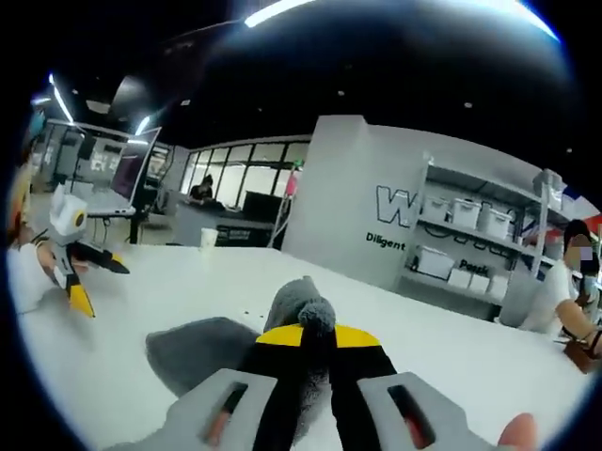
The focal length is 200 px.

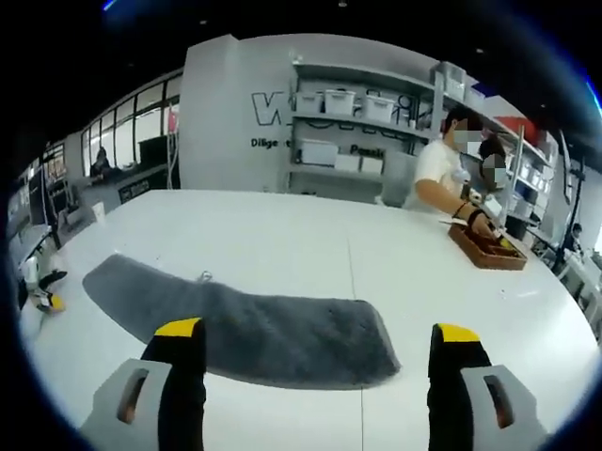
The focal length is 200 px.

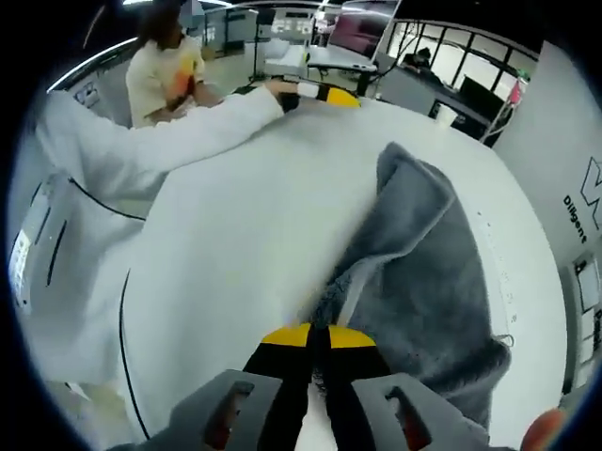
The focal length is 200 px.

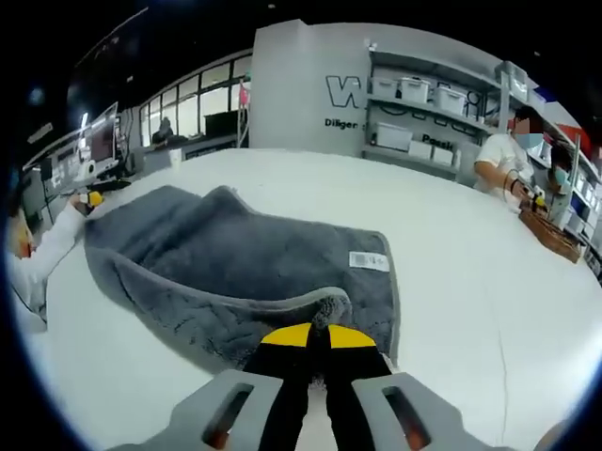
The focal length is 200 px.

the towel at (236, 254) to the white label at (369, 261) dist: 17.0cm
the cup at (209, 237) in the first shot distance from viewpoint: 67.8cm
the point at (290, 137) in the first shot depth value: 380.1cm
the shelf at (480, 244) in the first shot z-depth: 178.3cm
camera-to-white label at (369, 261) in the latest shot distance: 24.6cm
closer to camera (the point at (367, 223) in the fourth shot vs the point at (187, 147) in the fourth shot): The point at (367, 223) in the fourth shot
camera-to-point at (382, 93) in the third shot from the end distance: 191.8cm
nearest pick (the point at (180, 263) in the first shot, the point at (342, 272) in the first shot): The point at (180, 263) in the first shot
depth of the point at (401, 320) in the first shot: 51.3cm
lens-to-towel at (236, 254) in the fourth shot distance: 23.8cm
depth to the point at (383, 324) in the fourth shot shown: 16.5cm
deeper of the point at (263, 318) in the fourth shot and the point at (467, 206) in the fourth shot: The point at (467, 206) in the fourth shot
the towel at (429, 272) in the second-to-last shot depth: 20.5cm
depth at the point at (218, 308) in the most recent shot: 14.1cm
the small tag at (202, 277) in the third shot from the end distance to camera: 38.0cm
